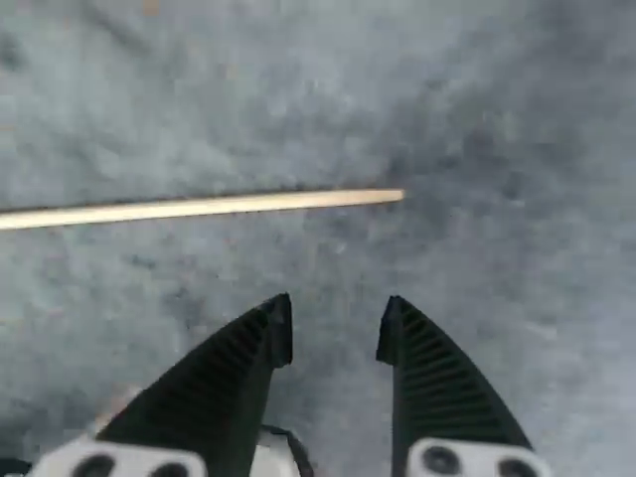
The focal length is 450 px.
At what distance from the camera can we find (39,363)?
190 mm

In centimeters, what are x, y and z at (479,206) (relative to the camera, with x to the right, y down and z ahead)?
(6.5, -1.0, 17.7)

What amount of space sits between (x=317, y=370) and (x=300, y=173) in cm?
8.5

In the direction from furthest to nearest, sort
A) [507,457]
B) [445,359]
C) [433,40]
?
[433,40]
[445,359]
[507,457]

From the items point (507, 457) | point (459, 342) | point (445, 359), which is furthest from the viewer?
point (459, 342)

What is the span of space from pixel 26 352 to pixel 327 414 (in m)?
0.130

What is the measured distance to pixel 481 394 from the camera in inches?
3.50

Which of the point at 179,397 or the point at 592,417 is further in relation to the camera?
the point at 592,417

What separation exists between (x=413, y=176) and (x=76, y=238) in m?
0.133

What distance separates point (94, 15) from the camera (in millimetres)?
154

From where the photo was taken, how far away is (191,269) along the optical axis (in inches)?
7.11

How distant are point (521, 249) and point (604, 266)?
3.6cm

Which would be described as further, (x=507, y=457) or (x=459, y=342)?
(x=459, y=342)

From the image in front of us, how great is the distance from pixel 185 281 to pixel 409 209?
0.308ft

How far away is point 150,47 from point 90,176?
52 millimetres

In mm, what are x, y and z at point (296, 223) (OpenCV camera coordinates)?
(-6, -4, 177)

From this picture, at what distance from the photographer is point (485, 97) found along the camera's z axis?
167 mm

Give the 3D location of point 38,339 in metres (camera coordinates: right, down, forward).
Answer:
(-0.114, 0.044, 0.187)

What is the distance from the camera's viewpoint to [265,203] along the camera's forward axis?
0.170m

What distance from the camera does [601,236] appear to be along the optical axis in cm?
18.2

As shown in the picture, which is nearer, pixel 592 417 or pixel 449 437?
pixel 449 437

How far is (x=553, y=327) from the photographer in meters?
0.192

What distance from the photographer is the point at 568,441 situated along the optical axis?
0.690 ft
